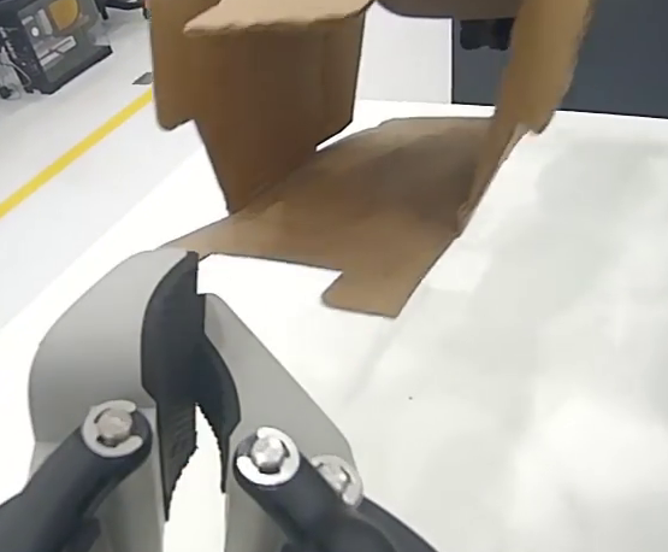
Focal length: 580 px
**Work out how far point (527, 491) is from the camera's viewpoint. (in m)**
0.317 m

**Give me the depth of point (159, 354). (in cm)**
10.1 cm

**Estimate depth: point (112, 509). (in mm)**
76 mm

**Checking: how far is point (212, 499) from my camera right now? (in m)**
0.324 m

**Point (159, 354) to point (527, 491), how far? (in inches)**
10.6 in

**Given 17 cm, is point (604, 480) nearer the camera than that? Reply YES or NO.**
NO

